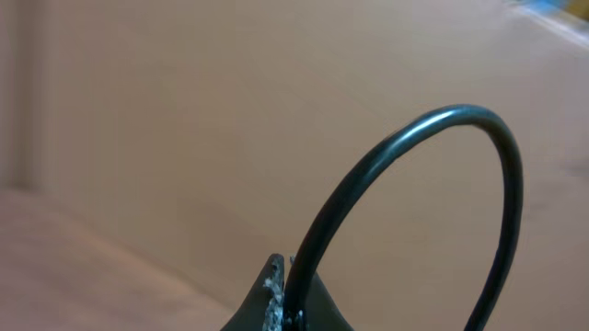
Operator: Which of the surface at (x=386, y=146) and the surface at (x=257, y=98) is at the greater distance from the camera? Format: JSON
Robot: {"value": "surface at (x=257, y=98)"}
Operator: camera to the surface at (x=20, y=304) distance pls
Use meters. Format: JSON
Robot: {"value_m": 0.54}
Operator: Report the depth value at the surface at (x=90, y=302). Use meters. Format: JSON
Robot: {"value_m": 0.58}
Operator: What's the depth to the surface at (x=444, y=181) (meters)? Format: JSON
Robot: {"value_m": 0.45}
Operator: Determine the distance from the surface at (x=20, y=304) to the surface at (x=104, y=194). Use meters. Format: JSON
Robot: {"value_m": 0.23}
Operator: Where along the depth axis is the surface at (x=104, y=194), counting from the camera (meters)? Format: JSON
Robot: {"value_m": 0.64}
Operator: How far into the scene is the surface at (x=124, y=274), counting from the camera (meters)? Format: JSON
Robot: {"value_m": 0.65}
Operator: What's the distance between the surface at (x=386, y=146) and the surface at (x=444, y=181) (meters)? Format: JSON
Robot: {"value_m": 0.42}
